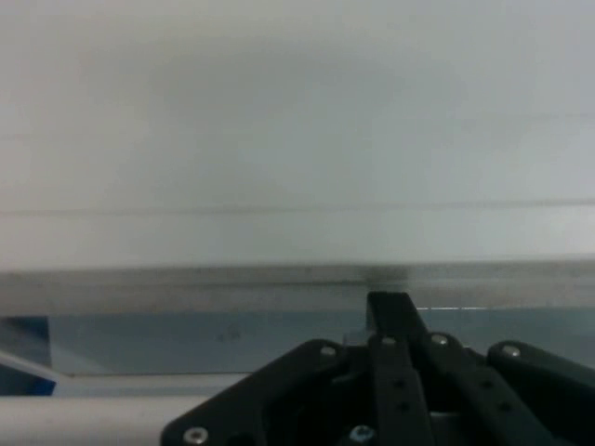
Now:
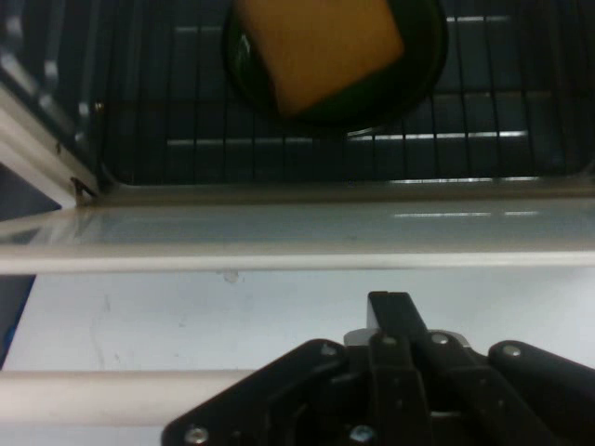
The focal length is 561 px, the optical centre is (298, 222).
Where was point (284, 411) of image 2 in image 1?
on the gripper
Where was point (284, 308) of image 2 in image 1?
out of view
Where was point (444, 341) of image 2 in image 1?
on the gripper
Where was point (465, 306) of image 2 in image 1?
out of view
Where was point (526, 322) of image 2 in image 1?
out of view
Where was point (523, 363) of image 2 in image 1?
on the gripper
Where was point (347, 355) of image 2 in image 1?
on the gripper
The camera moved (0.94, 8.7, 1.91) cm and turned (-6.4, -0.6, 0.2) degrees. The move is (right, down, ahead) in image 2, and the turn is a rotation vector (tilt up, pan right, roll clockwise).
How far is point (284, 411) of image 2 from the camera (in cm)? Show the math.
Same point in image 1: it moves with the camera, so can't triangulate
Depth by eye ≈ 11.6 cm
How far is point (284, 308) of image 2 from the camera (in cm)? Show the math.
Same point in image 1: out of view, so can't triangulate
Depth by eye ≈ 45.4 cm
